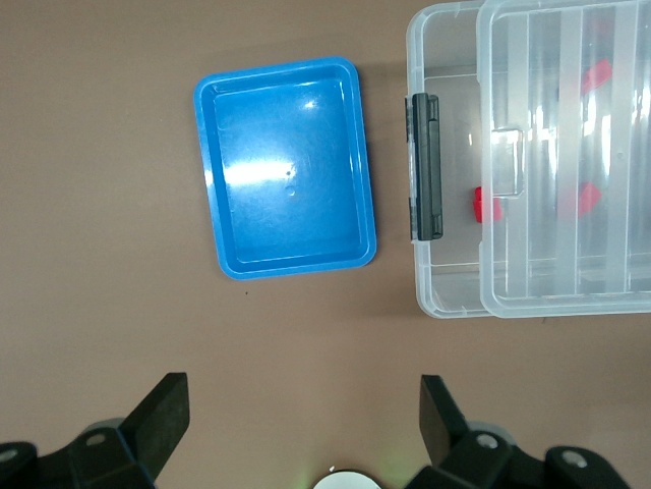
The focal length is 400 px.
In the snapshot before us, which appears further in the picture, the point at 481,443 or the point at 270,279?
the point at 270,279

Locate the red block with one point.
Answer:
(487,204)

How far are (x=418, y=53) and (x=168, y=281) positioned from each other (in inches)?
20.95

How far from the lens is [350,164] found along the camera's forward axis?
0.65 m

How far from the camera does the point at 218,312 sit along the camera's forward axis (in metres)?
0.69

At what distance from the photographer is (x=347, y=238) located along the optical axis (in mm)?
668

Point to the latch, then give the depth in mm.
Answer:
(424, 167), 481 mm

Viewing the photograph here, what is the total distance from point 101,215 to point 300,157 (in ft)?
1.18

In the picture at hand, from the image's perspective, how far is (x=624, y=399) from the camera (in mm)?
685

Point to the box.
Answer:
(449, 294)

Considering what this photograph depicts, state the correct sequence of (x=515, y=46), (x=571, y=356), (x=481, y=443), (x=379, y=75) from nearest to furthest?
(x=481, y=443), (x=515, y=46), (x=379, y=75), (x=571, y=356)

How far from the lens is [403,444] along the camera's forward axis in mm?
711

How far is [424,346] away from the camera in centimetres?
68.6

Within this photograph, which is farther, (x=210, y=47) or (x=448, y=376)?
(x=448, y=376)

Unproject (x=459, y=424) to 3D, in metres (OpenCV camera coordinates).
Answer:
(0.038, 0.051, 0.115)

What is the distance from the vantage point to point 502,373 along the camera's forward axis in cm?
68.7

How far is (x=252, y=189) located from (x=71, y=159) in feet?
1.03

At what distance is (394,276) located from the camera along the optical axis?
672mm

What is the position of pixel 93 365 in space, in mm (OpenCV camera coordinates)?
(-430, 212, 714)

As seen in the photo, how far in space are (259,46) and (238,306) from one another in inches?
17.00
